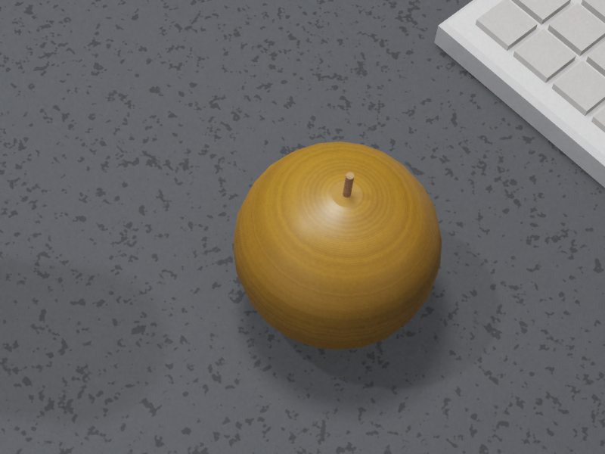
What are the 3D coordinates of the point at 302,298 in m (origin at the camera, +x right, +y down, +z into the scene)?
(0.000, 0.021, 0.432)

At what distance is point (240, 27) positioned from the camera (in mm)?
541

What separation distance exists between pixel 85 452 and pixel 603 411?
16.7 cm

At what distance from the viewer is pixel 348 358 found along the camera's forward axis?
47.3 centimetres

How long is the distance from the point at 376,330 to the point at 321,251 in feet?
0.109

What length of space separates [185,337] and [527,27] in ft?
0.565

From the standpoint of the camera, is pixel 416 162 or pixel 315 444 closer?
pixel 315 444

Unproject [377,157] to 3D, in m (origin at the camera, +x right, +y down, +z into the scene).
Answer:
(0.023, -0.022, 0.447)

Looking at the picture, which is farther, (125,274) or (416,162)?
(416,162)

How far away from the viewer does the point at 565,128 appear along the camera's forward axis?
1.678 ft

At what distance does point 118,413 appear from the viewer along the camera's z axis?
0.457 m

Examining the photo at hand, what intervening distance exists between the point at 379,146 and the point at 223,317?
89mm

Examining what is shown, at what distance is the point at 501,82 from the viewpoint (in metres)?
0.523

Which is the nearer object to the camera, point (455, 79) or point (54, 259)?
point (54, 259)

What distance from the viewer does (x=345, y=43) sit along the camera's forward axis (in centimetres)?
54.0

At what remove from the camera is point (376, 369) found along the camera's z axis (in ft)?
1.546

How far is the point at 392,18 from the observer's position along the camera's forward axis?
548 millimetres

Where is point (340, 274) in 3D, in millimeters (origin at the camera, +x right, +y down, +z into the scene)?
(11, 14, 428)

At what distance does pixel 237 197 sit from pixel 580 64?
0.134 meters

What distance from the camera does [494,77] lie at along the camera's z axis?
0.524 m

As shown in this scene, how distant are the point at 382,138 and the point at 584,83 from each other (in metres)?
0.075
